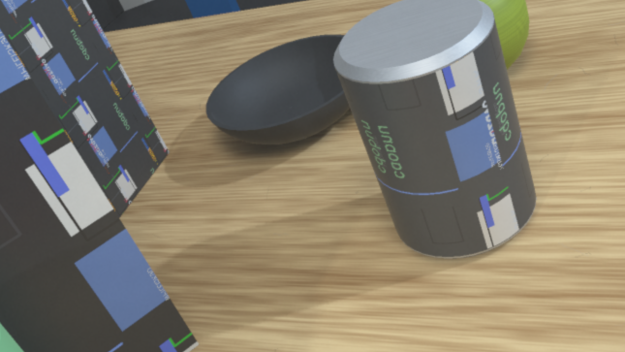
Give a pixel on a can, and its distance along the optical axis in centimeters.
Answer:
(439, 123), 32.3 centimeters

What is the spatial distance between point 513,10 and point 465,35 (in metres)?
0.15

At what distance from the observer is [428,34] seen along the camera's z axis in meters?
0.33

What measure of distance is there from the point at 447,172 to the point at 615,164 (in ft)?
0.35

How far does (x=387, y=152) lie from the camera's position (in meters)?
0.34

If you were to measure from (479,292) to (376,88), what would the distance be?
10.7 centimetres

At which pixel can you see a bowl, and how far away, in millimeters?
[281,93], 564 millimeters

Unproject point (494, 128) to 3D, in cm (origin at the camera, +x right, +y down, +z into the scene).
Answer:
(8.0, -2.1, 33.4)

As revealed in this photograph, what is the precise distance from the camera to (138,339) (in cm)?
36.8

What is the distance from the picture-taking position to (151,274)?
0.36m

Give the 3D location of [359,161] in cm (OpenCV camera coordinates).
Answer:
(2.9, -0.9, 47.0)

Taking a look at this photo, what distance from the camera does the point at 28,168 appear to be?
31.4 cm

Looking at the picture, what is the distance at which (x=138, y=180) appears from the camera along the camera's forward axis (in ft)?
1.74

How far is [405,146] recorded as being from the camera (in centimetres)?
33.4

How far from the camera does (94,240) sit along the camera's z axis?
13.37 inches

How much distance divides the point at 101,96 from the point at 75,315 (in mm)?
198
